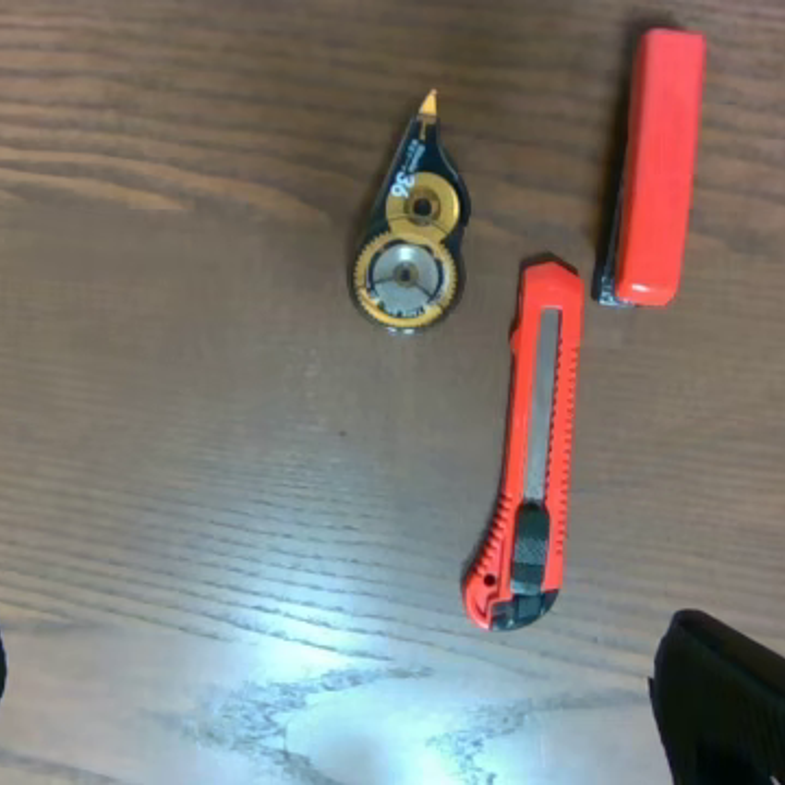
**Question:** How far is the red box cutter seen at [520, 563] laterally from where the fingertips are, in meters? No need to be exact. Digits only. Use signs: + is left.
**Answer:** -0.08

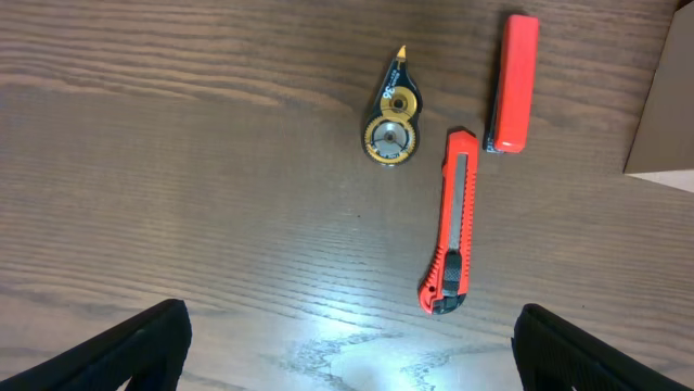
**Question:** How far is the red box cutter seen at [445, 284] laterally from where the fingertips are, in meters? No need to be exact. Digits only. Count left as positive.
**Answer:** -0.08

